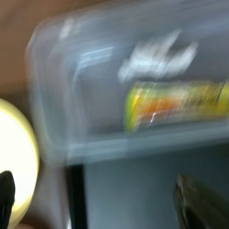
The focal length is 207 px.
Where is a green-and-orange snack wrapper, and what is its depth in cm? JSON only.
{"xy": [183, 103], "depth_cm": 24.3}
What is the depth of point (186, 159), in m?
0.27
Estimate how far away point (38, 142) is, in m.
0.31
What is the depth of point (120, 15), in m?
0.29
